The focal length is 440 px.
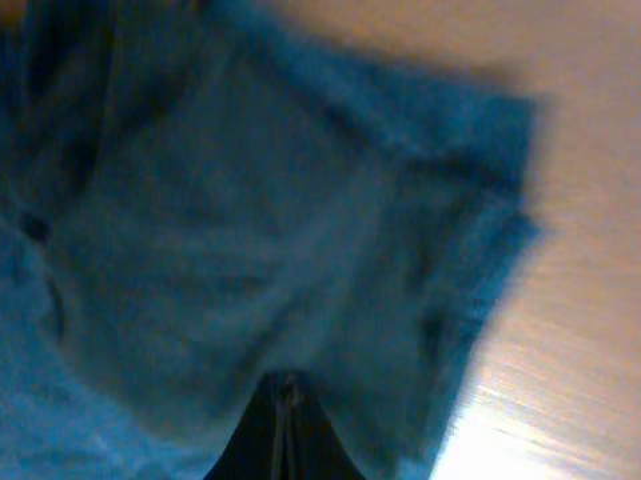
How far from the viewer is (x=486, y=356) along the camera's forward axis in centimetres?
27.5

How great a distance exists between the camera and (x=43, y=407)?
0.21m

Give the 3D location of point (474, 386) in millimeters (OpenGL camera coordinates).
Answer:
(96, -91, -276)

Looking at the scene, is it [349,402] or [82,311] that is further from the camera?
[349,402]

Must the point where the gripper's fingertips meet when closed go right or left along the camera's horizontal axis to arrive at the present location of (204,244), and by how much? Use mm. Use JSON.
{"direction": "left", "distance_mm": 52}

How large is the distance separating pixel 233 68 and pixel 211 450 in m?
0.20

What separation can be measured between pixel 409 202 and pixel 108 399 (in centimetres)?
18.9

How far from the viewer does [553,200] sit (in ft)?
0.88

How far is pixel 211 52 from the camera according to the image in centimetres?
21.2

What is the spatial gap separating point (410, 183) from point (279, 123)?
0.08 meters

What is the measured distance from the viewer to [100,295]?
0.21 m

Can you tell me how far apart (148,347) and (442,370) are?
0.537 feet

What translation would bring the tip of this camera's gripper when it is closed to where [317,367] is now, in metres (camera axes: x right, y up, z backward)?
(0.006, -0.037, -0.148)

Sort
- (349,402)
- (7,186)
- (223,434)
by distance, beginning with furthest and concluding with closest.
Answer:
(349,402), (223,434), (7,186)

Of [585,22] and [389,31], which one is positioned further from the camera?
[585,22]

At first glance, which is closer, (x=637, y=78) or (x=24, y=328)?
(x=24, y=328)

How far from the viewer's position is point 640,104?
27.2cm

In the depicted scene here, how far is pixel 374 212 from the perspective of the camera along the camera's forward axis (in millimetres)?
236

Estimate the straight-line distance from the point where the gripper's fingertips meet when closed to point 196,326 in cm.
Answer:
14.4

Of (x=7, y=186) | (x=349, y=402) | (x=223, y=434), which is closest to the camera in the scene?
(x=7, y=186)

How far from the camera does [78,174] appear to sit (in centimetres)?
20.2

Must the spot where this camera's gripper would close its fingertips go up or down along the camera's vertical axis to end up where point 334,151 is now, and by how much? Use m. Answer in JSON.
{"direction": "up", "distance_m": 0.080}

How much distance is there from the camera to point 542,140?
0.861 feet

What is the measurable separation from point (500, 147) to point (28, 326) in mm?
264

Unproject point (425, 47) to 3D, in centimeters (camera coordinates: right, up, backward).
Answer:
(5.7, 10.6, -24.1)

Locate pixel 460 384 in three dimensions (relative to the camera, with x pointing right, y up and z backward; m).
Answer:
(0.082, -0.085, -0.261)

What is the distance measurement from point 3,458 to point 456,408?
10.07 inches
